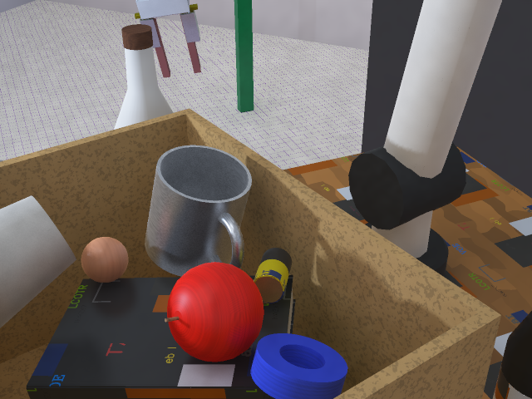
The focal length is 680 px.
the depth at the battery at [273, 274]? 53.1 centimeters
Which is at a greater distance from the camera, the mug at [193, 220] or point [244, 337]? the mug at [193, 220]
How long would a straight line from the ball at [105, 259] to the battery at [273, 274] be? 14.6 centimeters
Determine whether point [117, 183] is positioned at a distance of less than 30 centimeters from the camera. no
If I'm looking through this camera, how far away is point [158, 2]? 105.1 centimeters
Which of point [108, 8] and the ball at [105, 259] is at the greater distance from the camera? point [108, 8]
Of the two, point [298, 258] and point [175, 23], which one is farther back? point [175, 23]
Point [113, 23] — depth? 401.4 centimeters
